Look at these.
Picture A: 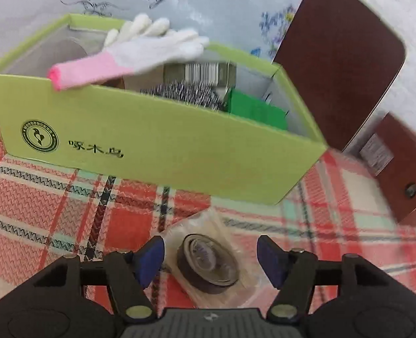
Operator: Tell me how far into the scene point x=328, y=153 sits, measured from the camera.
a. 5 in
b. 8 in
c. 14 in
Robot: c
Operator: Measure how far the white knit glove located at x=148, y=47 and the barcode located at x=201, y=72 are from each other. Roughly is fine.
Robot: 2 in
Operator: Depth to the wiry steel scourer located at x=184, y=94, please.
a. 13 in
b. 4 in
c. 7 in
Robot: c
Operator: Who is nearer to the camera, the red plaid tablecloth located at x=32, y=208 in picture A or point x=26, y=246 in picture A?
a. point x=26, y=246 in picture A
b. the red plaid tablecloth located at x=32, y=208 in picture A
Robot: a
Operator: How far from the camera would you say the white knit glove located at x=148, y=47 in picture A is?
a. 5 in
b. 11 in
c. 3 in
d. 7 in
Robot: d
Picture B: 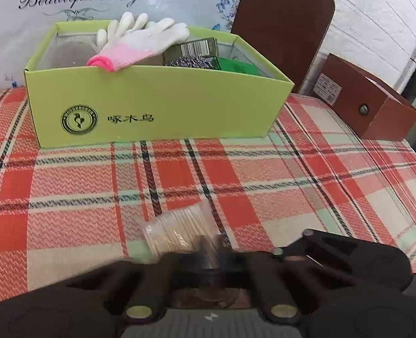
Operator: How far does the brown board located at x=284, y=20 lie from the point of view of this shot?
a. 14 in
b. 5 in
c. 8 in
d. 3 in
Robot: a
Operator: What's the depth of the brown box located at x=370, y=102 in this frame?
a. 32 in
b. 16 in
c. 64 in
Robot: b
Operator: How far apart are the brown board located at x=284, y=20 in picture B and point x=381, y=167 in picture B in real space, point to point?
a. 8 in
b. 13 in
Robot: b
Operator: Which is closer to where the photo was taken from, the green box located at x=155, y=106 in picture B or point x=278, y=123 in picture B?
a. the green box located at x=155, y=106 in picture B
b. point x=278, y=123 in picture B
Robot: a
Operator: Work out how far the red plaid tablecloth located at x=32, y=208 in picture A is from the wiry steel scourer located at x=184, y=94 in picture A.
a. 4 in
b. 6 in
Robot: b
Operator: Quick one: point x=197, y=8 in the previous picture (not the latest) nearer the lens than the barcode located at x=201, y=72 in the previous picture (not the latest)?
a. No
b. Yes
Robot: a
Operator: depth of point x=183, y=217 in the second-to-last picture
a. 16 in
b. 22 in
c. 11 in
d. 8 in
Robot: d
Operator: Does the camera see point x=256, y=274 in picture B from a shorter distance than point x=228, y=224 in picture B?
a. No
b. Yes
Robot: b
